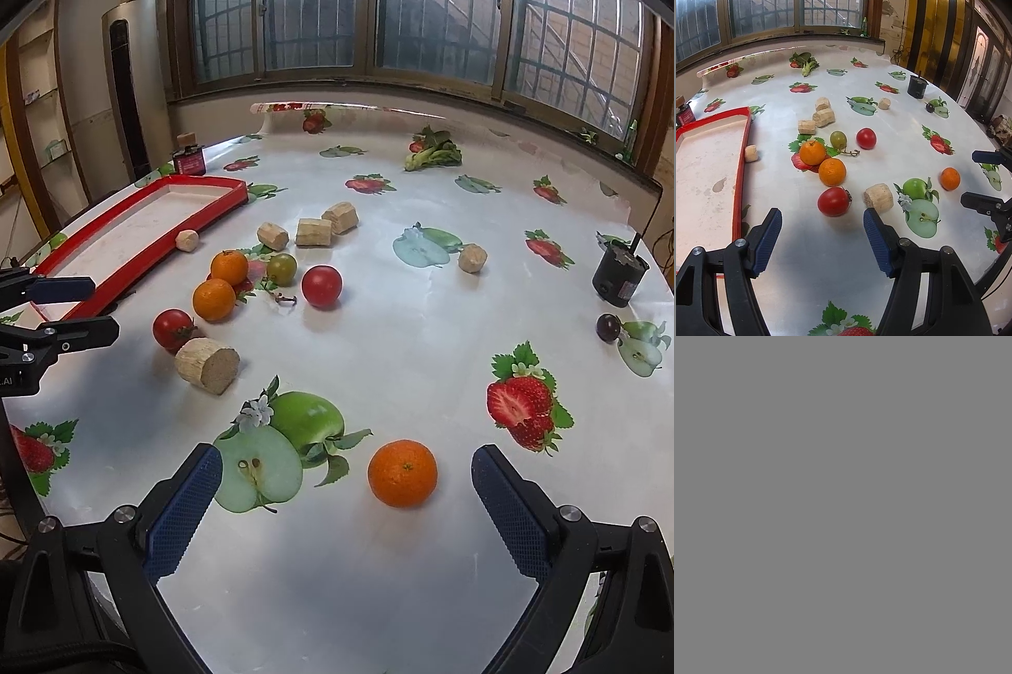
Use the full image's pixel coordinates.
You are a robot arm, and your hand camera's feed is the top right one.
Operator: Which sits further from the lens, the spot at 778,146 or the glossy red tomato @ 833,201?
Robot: spot at 778,146
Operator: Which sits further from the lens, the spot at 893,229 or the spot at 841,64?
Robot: spot at 841,64
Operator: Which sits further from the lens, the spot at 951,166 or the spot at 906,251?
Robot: spot at 951,166
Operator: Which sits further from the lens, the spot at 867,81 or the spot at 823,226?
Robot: spot at 867,81
